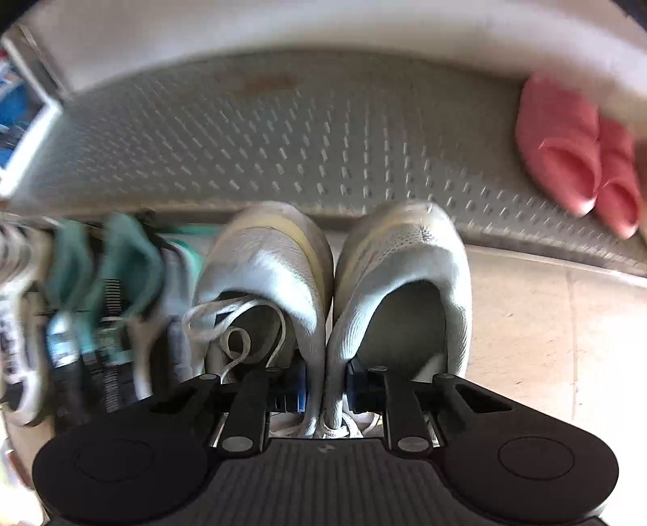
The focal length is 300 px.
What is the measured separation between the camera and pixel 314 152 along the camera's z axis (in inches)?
9.83

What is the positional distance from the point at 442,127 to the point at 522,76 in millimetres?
235

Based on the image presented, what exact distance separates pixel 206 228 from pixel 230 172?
5.5cm

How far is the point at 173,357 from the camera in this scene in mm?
180

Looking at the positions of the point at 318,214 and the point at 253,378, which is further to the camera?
the point at 318,214

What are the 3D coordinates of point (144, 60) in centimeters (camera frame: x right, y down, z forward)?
(-30.8, -37.2, 32.1)

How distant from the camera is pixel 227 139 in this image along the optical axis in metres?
0.26

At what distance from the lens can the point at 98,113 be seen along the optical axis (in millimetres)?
290

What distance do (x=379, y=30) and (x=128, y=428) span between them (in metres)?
0.46

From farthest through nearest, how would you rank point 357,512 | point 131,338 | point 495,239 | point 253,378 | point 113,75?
point 113,75 → point 495,239 → point 131,338 → point 253,378 → point 357,512

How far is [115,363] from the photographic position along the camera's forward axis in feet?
0.52

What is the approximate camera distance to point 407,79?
289 millimetres

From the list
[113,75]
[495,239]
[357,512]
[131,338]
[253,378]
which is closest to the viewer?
[357,512]

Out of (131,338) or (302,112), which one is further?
(302,112)

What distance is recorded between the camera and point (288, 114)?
0.27 m

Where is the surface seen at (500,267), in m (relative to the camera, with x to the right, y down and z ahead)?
(0.180, -0.016, 0.273)

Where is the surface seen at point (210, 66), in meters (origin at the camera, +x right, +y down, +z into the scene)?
(-0.161, -0.295, 0.303)

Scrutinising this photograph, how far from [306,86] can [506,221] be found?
0.25 metres

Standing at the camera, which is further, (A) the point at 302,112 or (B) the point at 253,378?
(A) the point at 302,112

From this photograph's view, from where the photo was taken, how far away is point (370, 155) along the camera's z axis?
0.817 feet

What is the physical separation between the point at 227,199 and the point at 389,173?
14.1 centimetres

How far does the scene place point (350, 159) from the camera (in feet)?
0.81

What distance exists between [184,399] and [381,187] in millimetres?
218
